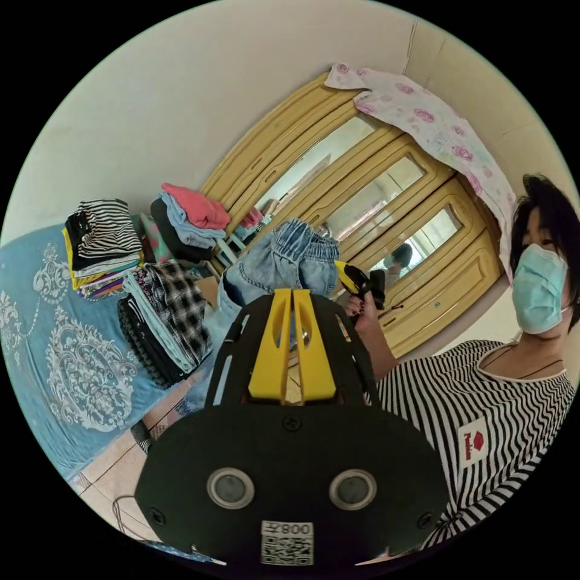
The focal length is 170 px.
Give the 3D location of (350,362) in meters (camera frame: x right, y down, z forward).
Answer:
(0.027, 0.032, 0.071)

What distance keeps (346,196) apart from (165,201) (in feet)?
3.226

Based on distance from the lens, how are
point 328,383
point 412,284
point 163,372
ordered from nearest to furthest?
1. point 328,383
2. point 163,372
3. point 412,284

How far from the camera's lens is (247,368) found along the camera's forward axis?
69mm

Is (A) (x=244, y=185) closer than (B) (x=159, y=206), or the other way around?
(B) (x=159, y=206)

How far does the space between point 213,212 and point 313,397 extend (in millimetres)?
1008

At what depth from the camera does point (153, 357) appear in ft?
1.843

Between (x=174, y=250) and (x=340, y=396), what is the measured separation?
102.8 centimetres

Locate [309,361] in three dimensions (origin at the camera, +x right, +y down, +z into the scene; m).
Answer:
(0.008, 0.031, 0.073)

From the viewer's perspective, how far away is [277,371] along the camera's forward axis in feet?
0.228

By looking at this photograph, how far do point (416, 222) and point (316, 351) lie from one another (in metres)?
0.942

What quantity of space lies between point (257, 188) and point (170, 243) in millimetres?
611

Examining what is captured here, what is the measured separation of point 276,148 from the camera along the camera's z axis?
0.766 meters

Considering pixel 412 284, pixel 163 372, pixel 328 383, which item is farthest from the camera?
pixel 412 284

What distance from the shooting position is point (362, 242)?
844mm

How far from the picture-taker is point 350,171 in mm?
719

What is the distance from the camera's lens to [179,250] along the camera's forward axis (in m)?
0.815

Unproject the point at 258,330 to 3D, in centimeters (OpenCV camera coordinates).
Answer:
(-1.8, 2.0, 8.7)

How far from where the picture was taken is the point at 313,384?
64mm

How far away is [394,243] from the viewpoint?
2.527 feet

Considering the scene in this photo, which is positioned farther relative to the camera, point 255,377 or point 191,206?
point 191,206

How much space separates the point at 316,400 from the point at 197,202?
39.64 inches

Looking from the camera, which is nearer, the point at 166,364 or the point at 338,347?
the point at 338,347
